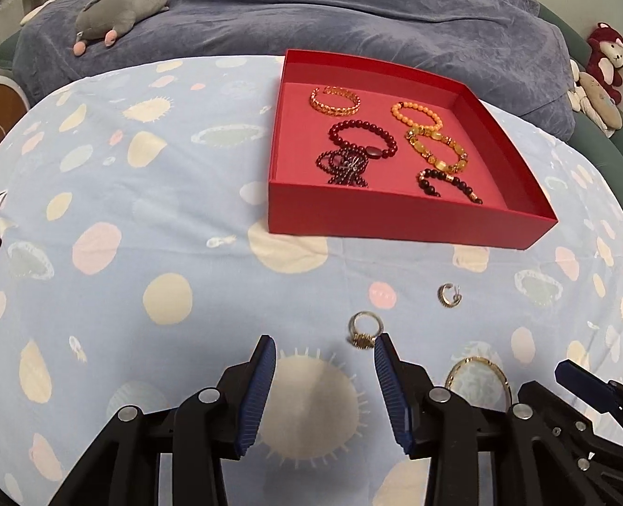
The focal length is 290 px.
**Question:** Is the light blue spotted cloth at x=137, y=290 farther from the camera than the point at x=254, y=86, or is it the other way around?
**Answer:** point at x=254, y=86

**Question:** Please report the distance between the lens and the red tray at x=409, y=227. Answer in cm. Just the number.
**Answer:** 19.0

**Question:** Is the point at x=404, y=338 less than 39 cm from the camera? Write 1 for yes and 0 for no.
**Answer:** 1

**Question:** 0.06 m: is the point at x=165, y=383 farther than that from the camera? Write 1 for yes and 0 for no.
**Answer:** 1

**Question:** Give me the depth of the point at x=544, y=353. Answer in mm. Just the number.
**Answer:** 169

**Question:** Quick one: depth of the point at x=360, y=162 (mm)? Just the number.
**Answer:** 232

